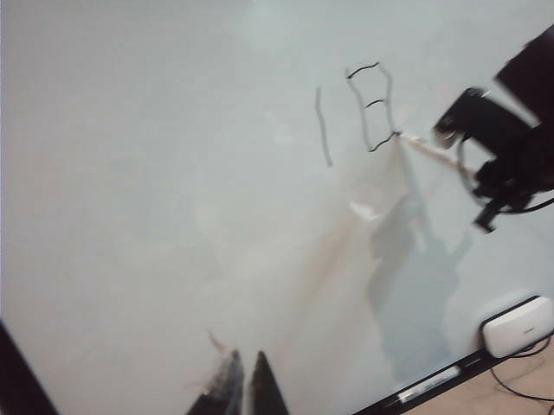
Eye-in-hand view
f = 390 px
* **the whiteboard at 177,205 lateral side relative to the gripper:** left
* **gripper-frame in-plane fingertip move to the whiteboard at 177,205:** left: 0.12 meters and down: 0.15 meters
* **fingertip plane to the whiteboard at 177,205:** 0.36 meters
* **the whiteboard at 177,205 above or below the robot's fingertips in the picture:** above
